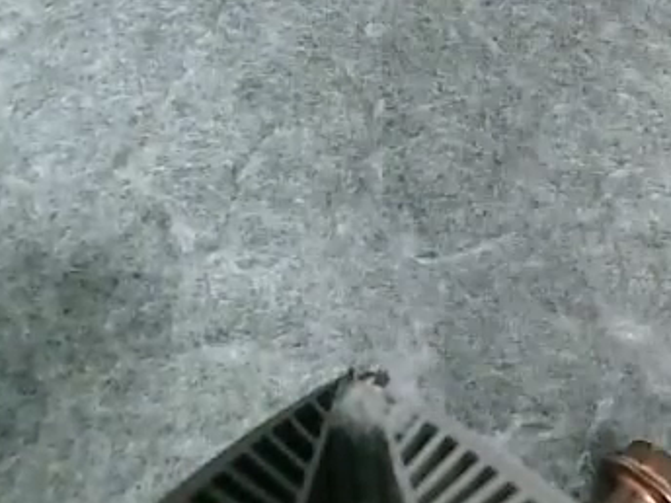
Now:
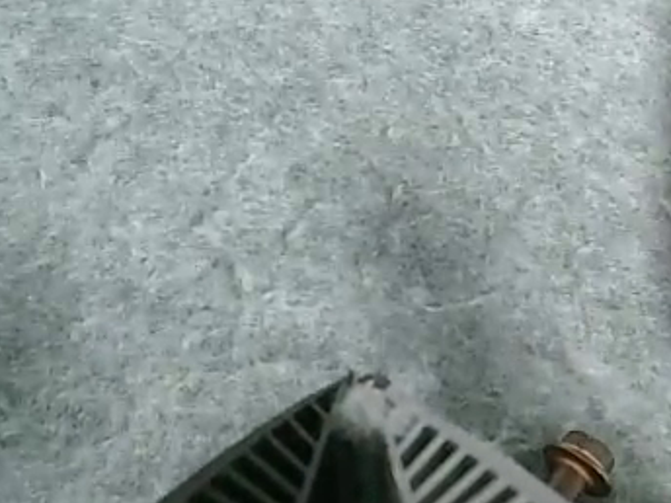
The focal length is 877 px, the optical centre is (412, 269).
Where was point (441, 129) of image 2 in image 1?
[435, 22]
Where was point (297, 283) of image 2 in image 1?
[252, 236]
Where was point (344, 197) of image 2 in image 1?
[311, 119]
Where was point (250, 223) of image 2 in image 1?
[190, 159]
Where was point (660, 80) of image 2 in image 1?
out of view
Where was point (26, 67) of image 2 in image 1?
out of view
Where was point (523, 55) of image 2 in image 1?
out of view
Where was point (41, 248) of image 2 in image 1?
out of view
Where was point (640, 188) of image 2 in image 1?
out of view
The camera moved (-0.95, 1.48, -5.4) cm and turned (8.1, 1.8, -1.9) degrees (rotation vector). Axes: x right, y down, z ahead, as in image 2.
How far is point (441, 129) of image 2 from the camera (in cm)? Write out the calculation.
Same point in image 1: (435, 22)
Lens distortion: small
With the camera's turn undone = (435, 22) rotated by (-8.1, -1.8, 1.9) degrees = (413, 152)
Parallax in x = 413 − 441 = -28 px
Pixels from centre = 413 − 412 = 1 px
Depth = (focal length × move right − pixels from centre × move ahead) ÷ parallax = (877 × (-0.95) − 1 × (-5.4)) ÷ (-28) = (-833.15 − (-5.4)) ÷ (-28) = -827.75 ÷ (-28) = 29.6 cm
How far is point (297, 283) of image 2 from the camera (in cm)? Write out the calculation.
Same point in image 1: (252, 236)
Lens distortion: small
With the camera's turn undone = (252, 236) rotated by (-8.1, -1.8, 1.9) degrees = (222, 355)
Parallax in x = 222 − 297 = -75 px
Pixels from centre = 222 − 412 = -190 px
Depth = (focal length × move right − pixels from centre × move ahead) ÷ parallax = (877 × (-0.95) − (-190) × (-5.4)) ÷ (-75) = (-833.15 − 1026) ÷ (-75) = -1859.15 ÷ (-75) = 24.8 cm
